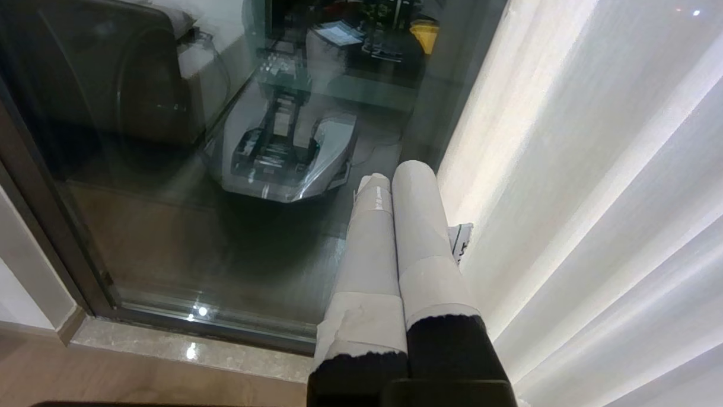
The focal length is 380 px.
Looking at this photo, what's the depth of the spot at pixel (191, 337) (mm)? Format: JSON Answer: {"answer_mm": 1092}
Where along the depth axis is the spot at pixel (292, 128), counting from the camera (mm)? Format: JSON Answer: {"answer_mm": 635}
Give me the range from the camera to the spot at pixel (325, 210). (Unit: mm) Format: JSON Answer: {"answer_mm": 751}
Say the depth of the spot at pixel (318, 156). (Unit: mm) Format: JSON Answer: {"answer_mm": 667}
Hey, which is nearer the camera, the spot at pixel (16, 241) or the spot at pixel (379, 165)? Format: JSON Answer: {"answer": "spot at pixel (379, 165)"}
